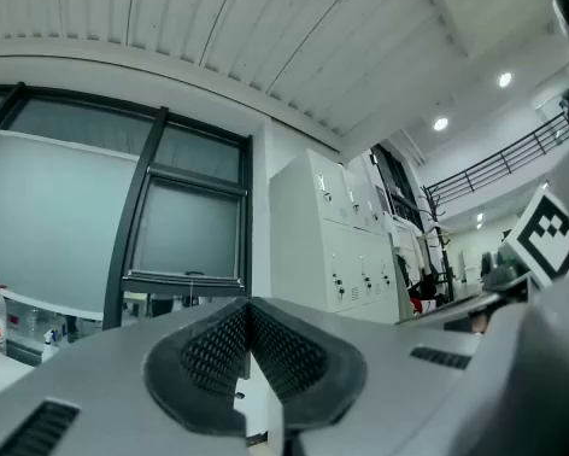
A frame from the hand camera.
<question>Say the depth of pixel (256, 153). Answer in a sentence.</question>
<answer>The camera sees pixel (256, 153) at a depth of 1.653 m.</answer>
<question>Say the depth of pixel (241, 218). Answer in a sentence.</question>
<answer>The camera sees pixel (241, 218) at a depth of 1.474 m.</answer>
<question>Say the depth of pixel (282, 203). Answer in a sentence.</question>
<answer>The camera sees pixel (282, 203) at a depth of 1.155 m.</answer>
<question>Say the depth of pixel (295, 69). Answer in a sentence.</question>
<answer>The camera sees pixel (295, 69) at a depth of 1.429 m.</answer>
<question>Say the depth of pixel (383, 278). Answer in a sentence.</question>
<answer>The camera sees pixel (383, 278) at a depth of 1.209 m.</answer>
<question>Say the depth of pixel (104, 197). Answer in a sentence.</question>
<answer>The camera sees pixel (104, 197) at a depth of 0.865 m.</answer>
